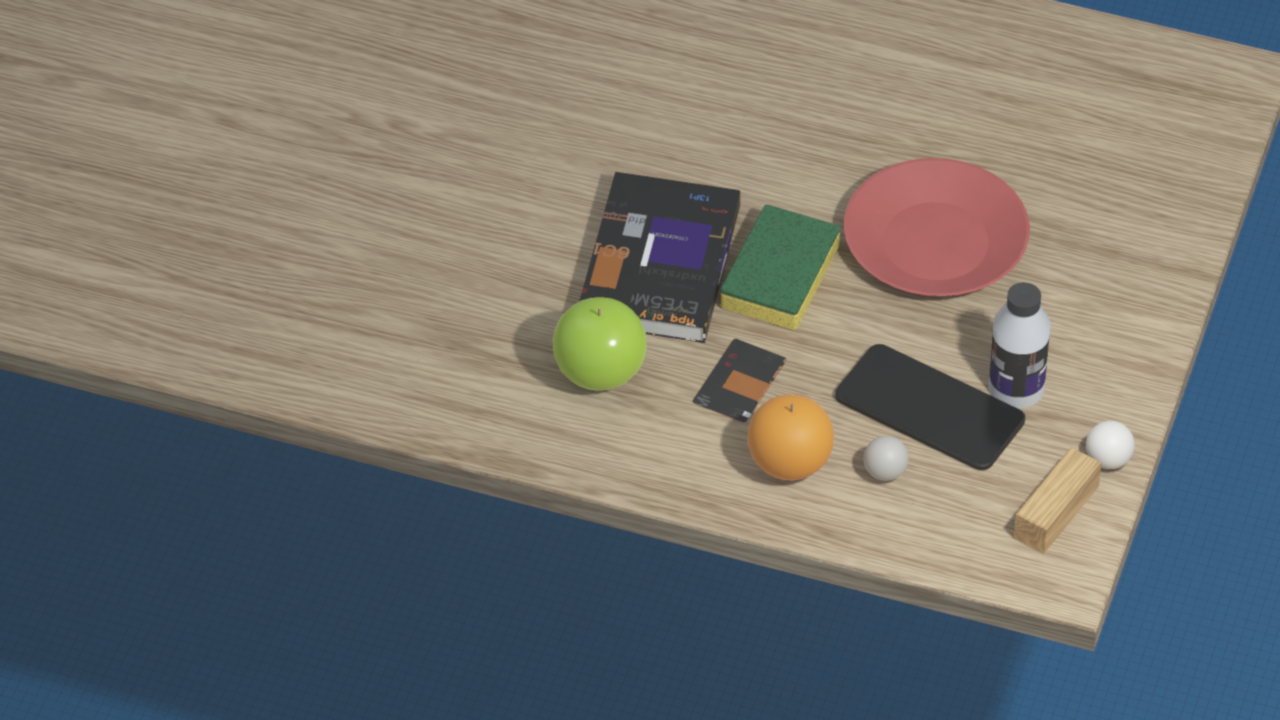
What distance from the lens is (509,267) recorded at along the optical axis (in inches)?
194.02

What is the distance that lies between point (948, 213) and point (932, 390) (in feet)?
0.719

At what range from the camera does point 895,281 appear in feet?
16.048

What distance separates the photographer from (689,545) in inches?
186.97

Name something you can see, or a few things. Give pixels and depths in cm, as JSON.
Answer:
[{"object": "book", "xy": [663, 252], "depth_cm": 491.2}, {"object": "bottle", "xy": [1020, 348], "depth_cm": 475.7}]

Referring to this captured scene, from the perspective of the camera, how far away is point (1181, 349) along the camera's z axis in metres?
4.864

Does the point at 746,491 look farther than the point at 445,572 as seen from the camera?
No

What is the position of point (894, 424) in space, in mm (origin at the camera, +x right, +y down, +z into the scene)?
(227, 57, 4796)

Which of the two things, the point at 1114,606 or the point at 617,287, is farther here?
the point at 1114,606

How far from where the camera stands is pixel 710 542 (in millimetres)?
4736

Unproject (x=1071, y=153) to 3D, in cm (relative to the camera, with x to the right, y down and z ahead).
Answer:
(40.2, -19.2, 502.2)

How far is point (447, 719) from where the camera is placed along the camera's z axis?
5.384 metres

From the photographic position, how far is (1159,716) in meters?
5.388

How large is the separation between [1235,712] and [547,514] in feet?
2.417

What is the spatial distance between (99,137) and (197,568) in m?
0.637

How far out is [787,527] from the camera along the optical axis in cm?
472.9

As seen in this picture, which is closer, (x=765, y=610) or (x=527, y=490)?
(x=527, y=490)

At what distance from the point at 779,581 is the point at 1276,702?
0.519 meters
